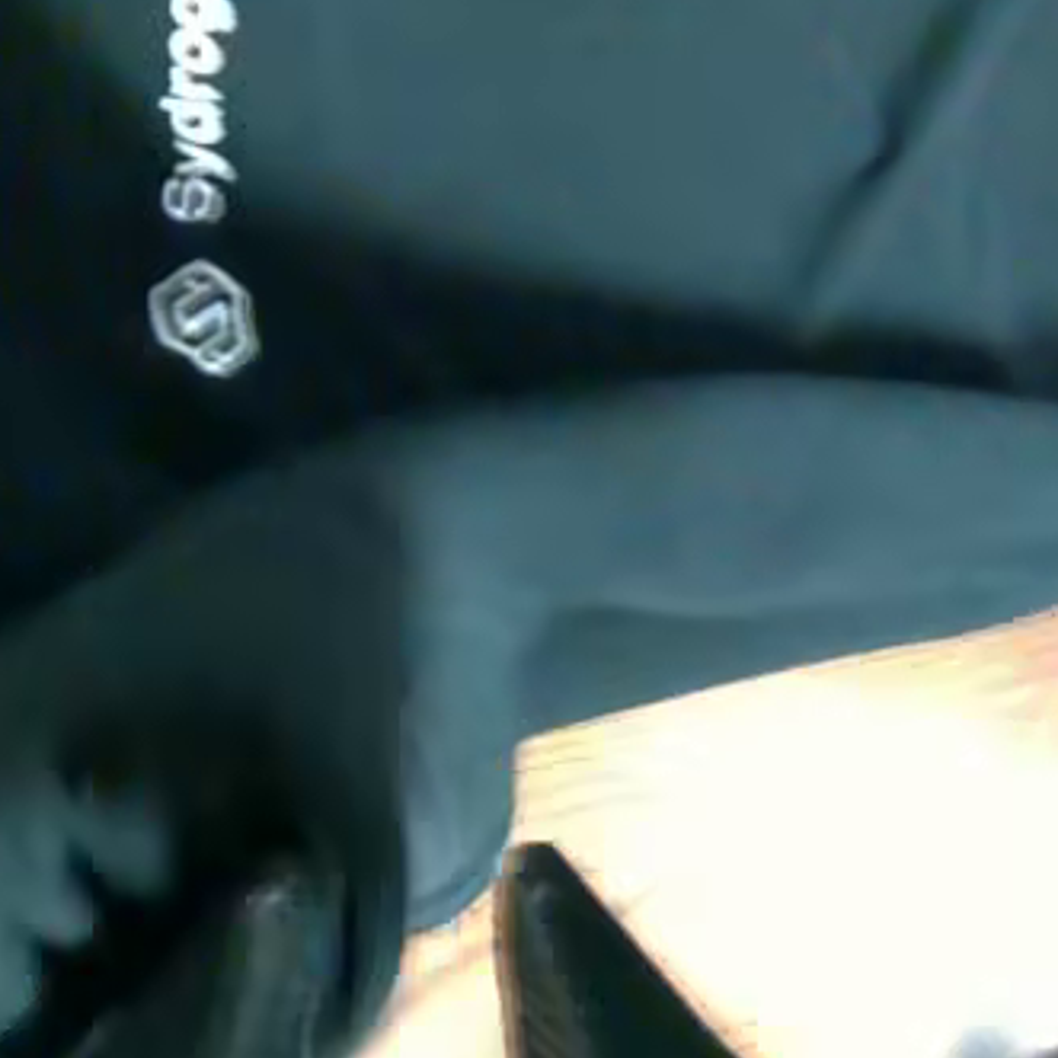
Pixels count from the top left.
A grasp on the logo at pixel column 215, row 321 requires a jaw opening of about 2.3 centimetres.
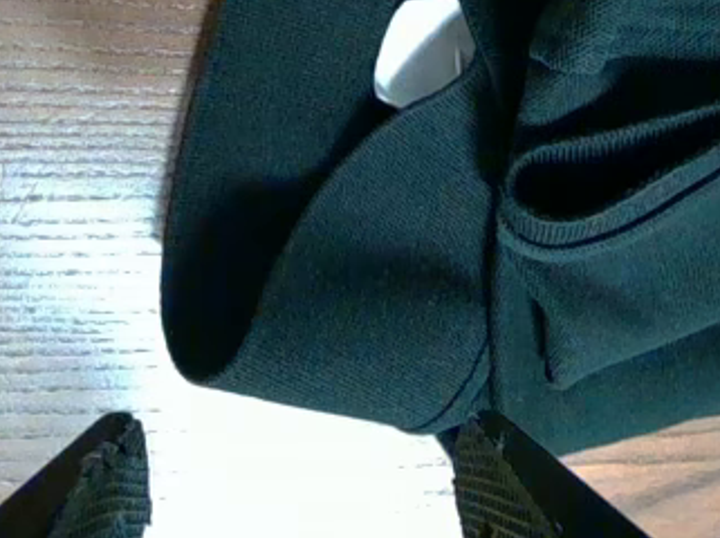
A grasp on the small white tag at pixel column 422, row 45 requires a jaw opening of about 2.4 centimetres.
